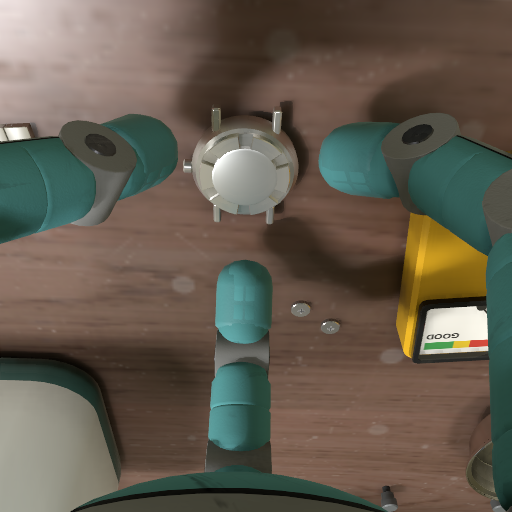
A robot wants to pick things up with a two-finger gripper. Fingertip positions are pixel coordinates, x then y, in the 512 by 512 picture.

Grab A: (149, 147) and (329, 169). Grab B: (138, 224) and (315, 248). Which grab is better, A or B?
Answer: A

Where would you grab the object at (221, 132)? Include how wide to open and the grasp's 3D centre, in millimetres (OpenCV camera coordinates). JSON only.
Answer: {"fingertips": [[153, 158], [325, 171]], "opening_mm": 65, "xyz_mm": [-6, -34, 181]}

